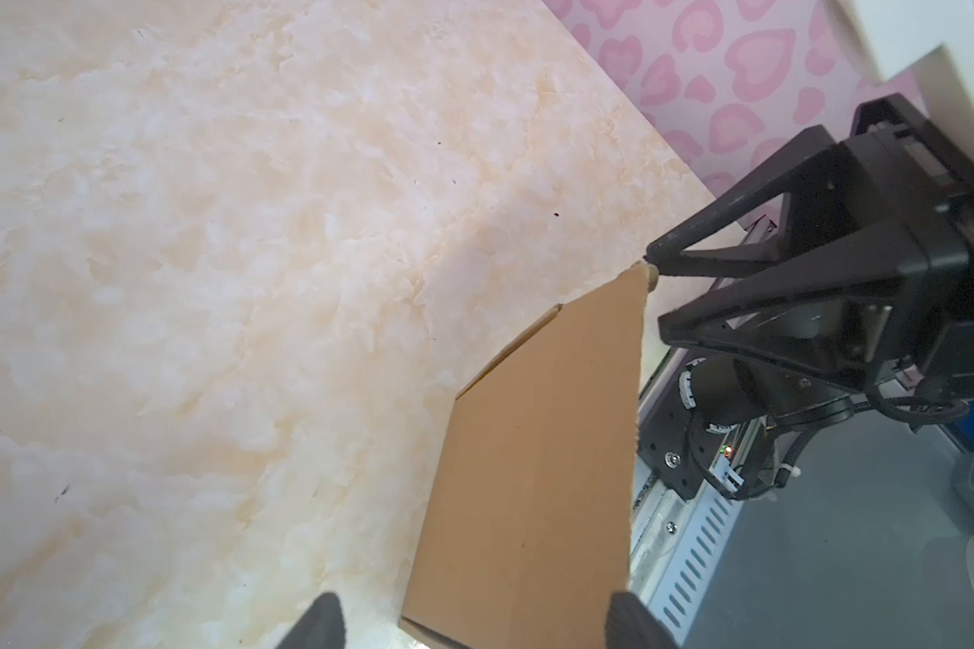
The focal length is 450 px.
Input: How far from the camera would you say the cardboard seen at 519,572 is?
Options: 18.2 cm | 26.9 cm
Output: 18.2 cm
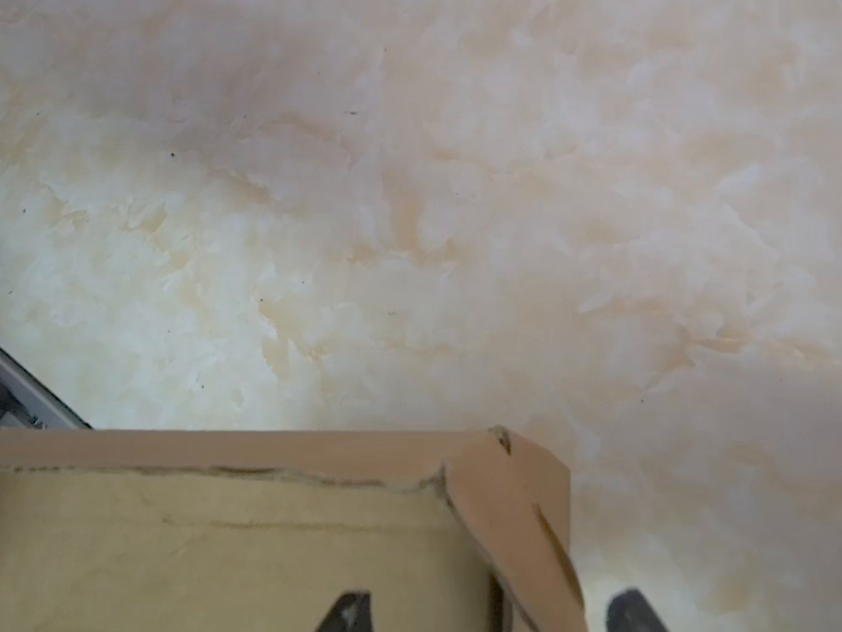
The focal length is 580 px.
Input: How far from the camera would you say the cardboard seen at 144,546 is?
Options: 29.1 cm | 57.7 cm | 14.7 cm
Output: 14.7 cm
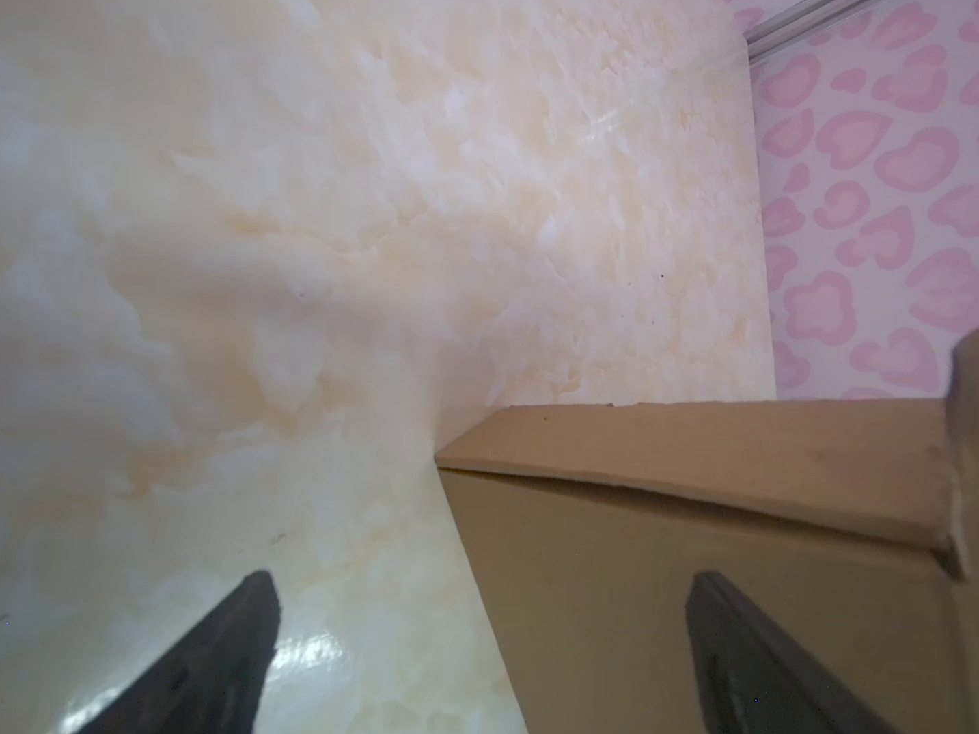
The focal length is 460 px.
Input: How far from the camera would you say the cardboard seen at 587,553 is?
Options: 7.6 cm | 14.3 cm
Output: 14.3 cm
